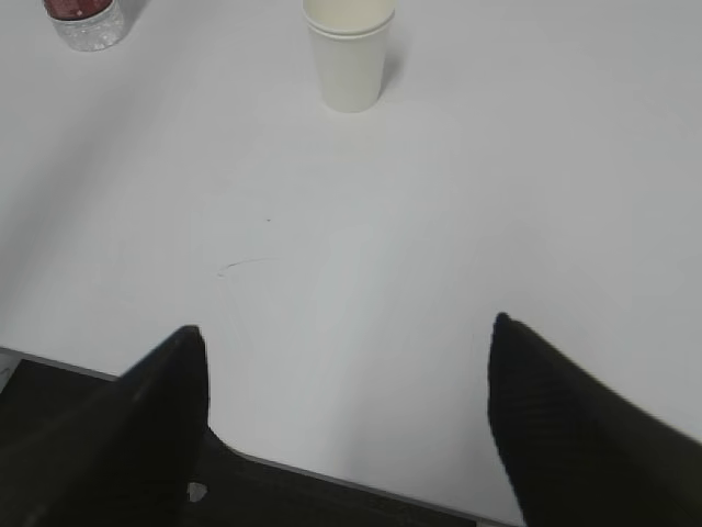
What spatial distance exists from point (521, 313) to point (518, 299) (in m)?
0.011

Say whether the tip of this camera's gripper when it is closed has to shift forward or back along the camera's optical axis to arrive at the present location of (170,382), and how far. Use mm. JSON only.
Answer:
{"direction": "back", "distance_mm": 25}

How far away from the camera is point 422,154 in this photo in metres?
0.450

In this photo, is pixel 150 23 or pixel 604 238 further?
pixel 150 23

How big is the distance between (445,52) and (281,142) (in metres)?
0.191

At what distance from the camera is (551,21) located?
0.546 metres

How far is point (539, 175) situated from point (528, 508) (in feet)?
1.211

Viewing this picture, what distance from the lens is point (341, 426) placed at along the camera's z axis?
32.9cm

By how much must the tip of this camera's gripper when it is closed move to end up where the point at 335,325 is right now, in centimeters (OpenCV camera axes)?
(-1.1, 3.0, 24.4)

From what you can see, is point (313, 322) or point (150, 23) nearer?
point (313, 322)

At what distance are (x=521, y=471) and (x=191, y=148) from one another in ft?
1.346

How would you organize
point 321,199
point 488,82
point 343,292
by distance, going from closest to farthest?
point 343,292 → point 321,199 → point 488,82

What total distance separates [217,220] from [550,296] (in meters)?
0.250

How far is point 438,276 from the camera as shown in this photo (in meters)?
0.386

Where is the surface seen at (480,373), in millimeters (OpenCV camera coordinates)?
(82, 83, 346)

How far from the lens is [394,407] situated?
33.4 cm

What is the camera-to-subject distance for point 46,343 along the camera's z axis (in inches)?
14.24

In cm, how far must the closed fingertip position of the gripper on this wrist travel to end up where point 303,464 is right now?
22.4

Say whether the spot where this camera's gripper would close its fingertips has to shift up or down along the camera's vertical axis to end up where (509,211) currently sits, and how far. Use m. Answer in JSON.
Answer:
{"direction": "up", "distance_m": 0.050}

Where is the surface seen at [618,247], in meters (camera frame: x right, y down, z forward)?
(0.193, 0.003, 0.396)

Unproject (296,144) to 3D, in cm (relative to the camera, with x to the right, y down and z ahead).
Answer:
(-4.8, -8.5, 45.8)

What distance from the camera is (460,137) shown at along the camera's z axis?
46.0cm

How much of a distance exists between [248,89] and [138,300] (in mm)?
223

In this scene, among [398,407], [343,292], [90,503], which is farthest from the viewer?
[343,292]

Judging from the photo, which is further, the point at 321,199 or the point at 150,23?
the point at 150,23

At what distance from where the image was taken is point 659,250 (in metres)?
0.395

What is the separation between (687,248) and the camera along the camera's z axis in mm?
395
